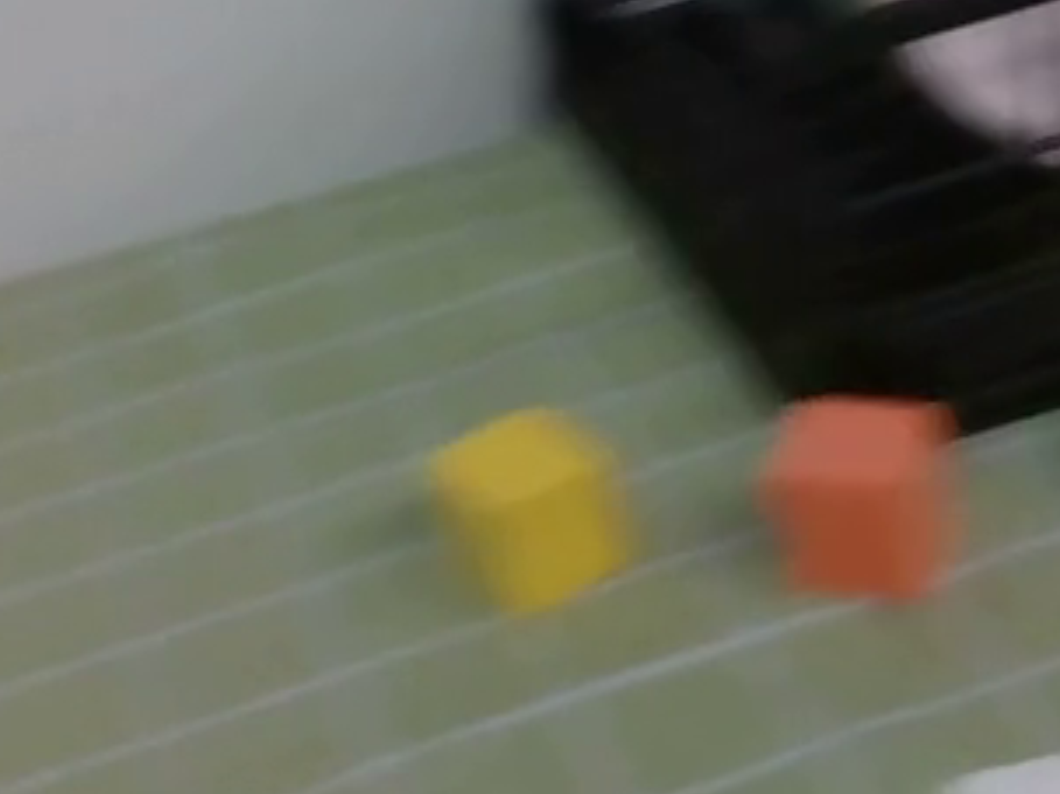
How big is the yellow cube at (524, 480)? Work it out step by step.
Physical span ≈ 5.1 cm
Endpoints: (495, 421), (580, 590)
Span in the image = √((580 − 495)² + (590 − 421)²) = 189 px
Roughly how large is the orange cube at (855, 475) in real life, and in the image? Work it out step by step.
Physical span ≈ 5.0 cm
Endpoints: (852, 592), (858, 400)
Span in the image = √((858 − 852)² + (592 − 400)²) = 192 px
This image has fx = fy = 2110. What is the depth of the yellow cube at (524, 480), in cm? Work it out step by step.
Distance = focal length × physical span / span in the image = 2110 × 5.1 / 189 = 56.9 cm
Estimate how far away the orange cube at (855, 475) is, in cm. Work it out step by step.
Distance = focal length × physical span / span in the image = 2110 × 5.0 / 192 = 54.9 cm
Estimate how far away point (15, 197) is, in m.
0.791
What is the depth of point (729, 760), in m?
0.504
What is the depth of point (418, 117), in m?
0.822
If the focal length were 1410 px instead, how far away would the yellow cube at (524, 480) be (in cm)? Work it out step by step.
Distance = focal length × physical span / span in the image = 1410 × 5.1 / 189 = 38.0 cm
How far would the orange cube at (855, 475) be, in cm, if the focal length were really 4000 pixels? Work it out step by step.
Distance = focal length × physical span / span in the image = 4000 × 5.0 / 192 = 104.2 cm
